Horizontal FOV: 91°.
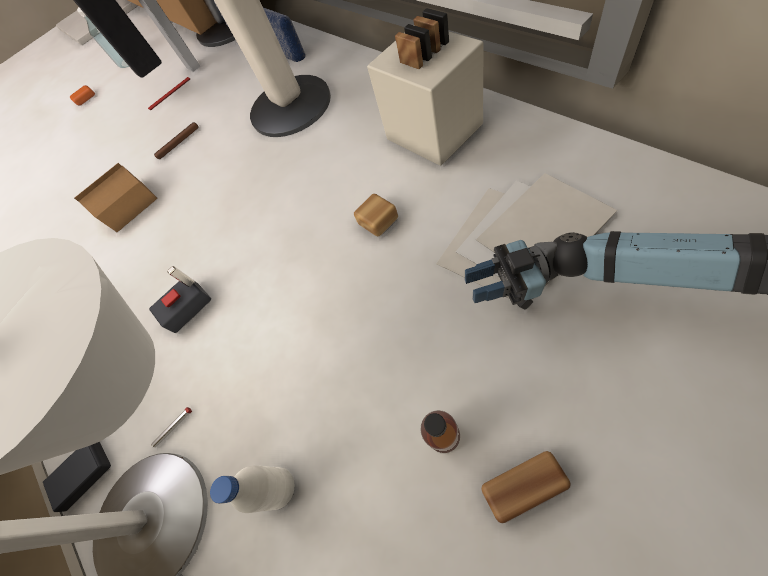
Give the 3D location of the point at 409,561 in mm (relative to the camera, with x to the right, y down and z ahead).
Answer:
(41, 444, 610)

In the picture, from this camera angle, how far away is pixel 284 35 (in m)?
1.279

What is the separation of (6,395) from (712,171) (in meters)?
1.185

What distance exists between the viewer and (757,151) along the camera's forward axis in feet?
2.817

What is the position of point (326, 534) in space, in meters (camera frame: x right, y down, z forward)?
(-0.100, 0.430, 0.654)

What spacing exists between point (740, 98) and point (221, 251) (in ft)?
4.147

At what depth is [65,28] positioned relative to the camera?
1942mm

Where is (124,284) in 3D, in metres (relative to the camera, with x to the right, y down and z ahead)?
(-0.722, -0.010, 1.044)

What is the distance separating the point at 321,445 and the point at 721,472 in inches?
25.73

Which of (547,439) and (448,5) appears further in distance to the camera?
(448,5)

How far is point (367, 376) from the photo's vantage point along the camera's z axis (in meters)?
0.766

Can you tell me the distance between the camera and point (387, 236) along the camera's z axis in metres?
0.914

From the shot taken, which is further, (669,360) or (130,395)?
(669,360)

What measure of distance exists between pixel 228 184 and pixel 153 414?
0.668m

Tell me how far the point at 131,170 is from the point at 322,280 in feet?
2.954

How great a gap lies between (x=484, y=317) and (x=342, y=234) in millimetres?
409

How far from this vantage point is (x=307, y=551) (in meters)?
0.649

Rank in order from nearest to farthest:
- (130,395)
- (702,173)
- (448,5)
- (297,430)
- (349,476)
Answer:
(130,395) → (349,476) → (297,430) → (702,173) → (448,5)

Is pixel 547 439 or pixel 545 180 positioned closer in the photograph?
pixel 547 439

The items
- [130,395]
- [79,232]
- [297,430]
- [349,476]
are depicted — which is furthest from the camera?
[79,232]

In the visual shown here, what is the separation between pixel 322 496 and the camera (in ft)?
2.242

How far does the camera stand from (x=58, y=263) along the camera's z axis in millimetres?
400

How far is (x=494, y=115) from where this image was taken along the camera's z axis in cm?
101.6
